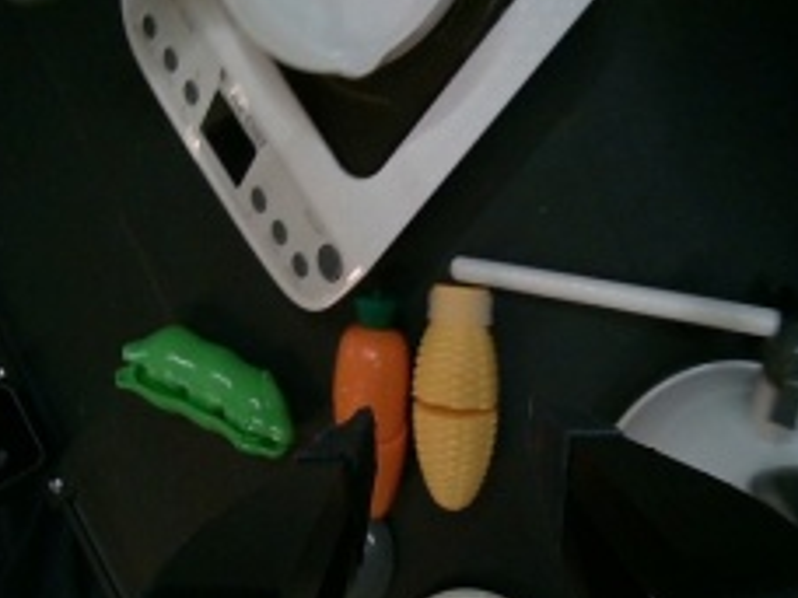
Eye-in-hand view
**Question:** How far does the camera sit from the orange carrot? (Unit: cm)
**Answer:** 25.9

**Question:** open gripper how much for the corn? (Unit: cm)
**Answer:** 3.9

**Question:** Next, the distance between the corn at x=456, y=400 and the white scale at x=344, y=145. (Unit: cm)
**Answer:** 10.8

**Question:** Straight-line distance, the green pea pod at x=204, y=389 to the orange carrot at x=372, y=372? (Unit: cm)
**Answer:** 9.8

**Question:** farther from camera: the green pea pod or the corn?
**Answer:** green pea pod

